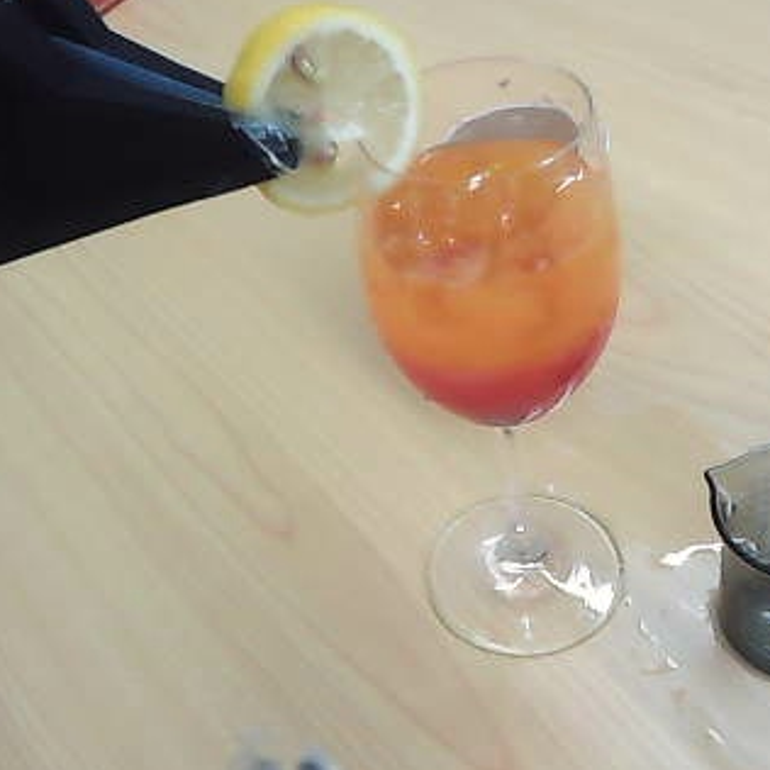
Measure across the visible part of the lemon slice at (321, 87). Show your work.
Real size: about 5.0 cm
Edges: (288, 10), (366, 192)
Size in pixels = sqrt((366 - 288)^2 + (192 - 10)^2) = 198 px
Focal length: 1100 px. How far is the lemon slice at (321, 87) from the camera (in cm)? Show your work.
Distance from the camera = focal length * real size / size in pixels = 1100 * 5.0 / 198 = 27.8 cm
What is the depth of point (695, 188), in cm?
59.0
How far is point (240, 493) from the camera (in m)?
0.48
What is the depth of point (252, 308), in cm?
57.4
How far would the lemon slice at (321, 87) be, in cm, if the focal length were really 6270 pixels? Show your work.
Distance from the camera = focal length * real size / size in pixels = 6270 * 5.0 / 198 = 158.3 cm
